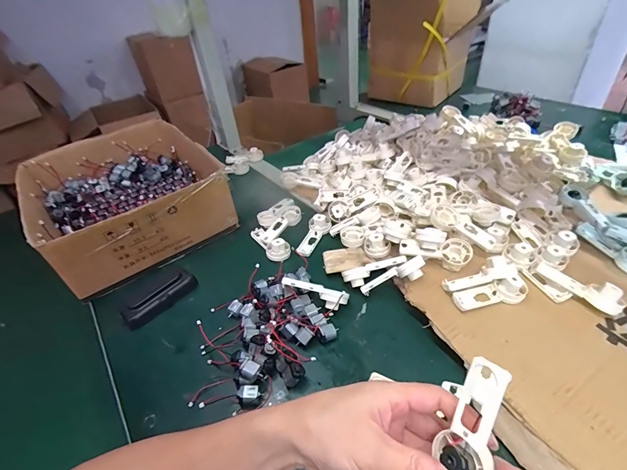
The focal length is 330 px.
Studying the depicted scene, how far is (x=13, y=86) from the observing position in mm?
1897

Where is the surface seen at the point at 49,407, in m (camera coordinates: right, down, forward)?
(-1.388, 0.907, 1.741)

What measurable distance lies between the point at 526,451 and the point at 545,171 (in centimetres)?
44.2

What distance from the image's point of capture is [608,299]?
0.385m

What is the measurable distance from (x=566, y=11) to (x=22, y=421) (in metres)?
3.155

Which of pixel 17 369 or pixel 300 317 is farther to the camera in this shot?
pixel 17 369

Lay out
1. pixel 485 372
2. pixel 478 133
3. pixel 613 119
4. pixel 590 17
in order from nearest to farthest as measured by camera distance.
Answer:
pixel 485 372, pixel 478 133, pixel 613 119, pixel 590 17

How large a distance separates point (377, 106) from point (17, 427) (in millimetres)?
2297

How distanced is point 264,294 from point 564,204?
1.637 feet

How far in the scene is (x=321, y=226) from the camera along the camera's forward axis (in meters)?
0.584

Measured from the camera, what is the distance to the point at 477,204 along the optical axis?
52.1cm

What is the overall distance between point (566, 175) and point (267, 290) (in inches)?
21.11

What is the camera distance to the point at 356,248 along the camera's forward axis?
0.525 m

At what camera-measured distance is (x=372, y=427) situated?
234mm

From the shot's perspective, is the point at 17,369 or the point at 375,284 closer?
the point at 375,284

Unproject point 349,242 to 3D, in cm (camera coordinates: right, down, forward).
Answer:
(5.6, 1.2, 52.1)

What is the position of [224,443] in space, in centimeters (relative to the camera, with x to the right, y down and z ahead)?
(-6.9, 16.2, 25.7)

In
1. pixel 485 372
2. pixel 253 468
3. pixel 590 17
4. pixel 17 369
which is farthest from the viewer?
pixel 17 369

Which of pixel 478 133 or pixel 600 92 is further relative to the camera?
pixel 600 92

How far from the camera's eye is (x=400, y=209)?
54.6cm

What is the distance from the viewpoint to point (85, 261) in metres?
0.477

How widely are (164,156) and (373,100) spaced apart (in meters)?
0.758

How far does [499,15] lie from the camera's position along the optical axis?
148.0cm
